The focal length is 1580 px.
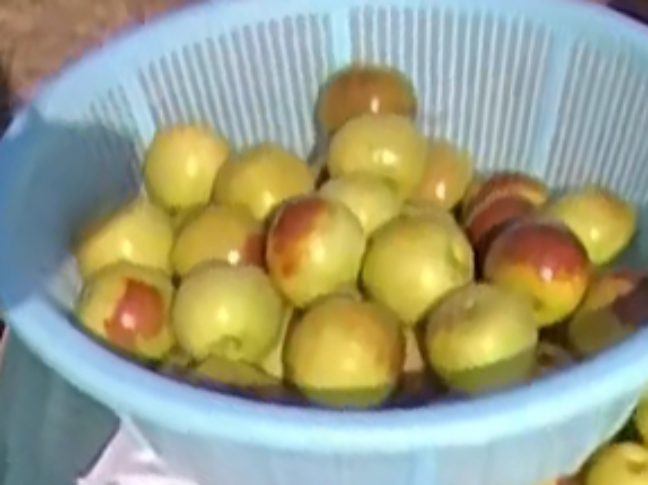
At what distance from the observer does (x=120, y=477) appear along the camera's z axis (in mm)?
565

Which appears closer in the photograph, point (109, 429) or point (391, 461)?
point (391, 461)

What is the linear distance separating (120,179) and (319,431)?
19.4cm

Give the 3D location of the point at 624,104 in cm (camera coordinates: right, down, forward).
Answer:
(11.6, -5.3, 60.9)

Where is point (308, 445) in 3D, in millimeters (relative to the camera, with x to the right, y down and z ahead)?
(-4, 58, 454)

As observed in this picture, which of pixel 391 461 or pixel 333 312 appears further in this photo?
pixel 333 312

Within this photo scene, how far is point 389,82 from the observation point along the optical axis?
2.065ft

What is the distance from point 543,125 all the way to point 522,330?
0.154 m

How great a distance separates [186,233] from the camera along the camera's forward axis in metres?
0.580

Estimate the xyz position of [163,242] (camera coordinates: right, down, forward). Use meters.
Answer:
(-0.059, 0.000, 0.582)

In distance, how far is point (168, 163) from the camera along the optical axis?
2.051ft

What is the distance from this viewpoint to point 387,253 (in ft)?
1.815

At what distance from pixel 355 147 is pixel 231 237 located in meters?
0.071

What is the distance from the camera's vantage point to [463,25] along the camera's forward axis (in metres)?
0.641

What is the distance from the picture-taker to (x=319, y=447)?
1.488 feet

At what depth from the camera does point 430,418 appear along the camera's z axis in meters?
0.458

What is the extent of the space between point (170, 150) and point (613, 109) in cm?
17.4

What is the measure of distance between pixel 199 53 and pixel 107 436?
16.2 cm

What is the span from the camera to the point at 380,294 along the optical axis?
556 mm

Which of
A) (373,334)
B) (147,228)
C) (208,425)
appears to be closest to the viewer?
(208,425)

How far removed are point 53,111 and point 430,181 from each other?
150mm

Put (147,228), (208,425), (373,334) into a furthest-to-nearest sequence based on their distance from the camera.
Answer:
1. (147,228)
2. (373,334)
3. (208,425)

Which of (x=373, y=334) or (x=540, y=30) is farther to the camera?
(x=540, y=30)
